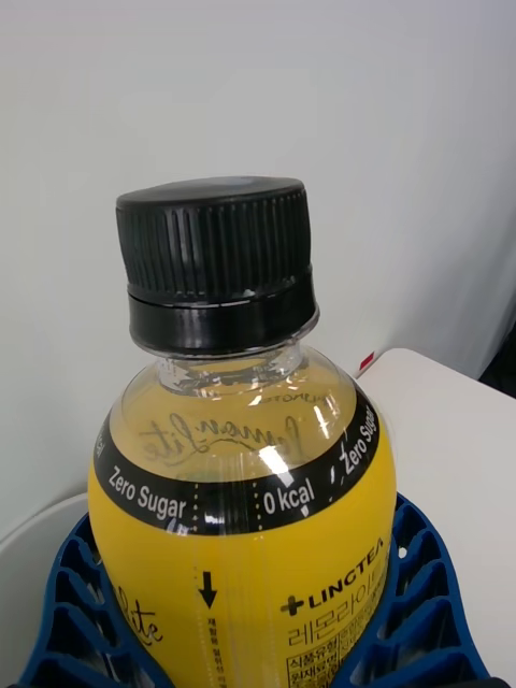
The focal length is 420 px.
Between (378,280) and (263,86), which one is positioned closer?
(263,86)

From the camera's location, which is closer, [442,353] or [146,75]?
[146,75]

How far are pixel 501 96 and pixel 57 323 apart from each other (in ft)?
2.42

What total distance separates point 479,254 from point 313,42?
74.0 centimetres

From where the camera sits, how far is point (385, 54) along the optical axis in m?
0.41

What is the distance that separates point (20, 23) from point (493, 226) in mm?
960

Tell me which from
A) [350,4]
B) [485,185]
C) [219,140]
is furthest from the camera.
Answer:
[485,185]

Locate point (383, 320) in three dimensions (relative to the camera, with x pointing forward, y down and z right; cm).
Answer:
(69.8, -4.2, 21.0)

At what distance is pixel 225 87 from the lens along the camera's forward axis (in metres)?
0.30

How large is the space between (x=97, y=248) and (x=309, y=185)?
0.743 feet

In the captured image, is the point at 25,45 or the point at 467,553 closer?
the point at 25,45

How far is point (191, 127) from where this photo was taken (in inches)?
11.76

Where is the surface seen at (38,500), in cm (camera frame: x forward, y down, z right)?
(34.3, 12.6, -17.9)

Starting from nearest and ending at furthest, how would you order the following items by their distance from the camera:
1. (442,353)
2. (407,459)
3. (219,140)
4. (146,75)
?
(146,75)
(219,140)
(407,459)
(442,353)

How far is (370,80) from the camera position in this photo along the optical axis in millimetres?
413

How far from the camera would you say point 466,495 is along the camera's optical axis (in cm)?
57.0

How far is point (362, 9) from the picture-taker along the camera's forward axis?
1.197ft

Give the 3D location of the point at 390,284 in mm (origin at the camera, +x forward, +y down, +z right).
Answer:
(658, -97, 210)

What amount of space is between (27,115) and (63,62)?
35mm

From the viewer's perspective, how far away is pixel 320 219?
0.46 m

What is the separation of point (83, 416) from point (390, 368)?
568 mm

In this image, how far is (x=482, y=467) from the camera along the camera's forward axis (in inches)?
23.59

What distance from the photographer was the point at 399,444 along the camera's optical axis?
2.099 ft
